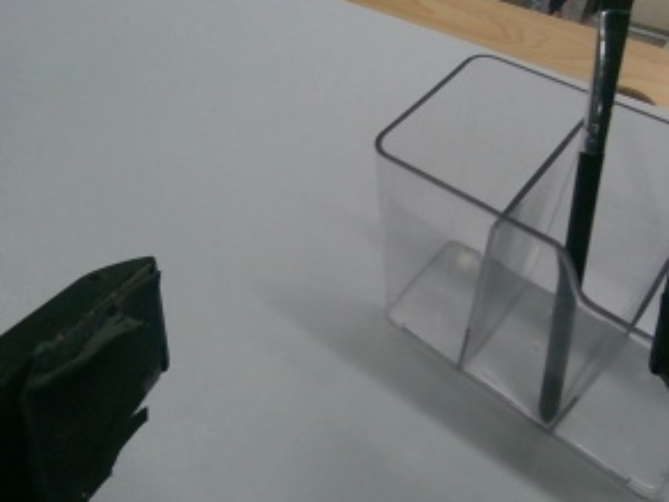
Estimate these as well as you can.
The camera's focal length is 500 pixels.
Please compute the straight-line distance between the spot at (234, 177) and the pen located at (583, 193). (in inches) 7.7 inches.
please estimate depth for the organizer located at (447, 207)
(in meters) 0.137 meters.
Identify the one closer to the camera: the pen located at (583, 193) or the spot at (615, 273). The pen located at (583, 193).
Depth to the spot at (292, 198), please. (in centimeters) 27.7 centimeters.
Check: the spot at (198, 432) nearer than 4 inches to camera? No.
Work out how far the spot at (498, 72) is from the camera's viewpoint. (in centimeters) 16.6 centimeters.
